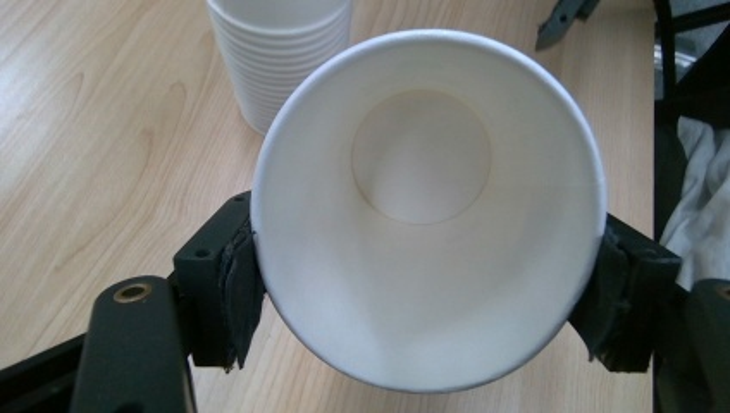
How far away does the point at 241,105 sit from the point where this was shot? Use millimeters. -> 241 millimeters
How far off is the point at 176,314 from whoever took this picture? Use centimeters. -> 6.2 centimeters
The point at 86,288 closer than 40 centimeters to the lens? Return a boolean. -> true
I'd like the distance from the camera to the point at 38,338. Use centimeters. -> 19.6 centimeters
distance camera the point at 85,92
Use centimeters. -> 25.0 centimeters
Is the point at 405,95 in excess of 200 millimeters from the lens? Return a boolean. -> false
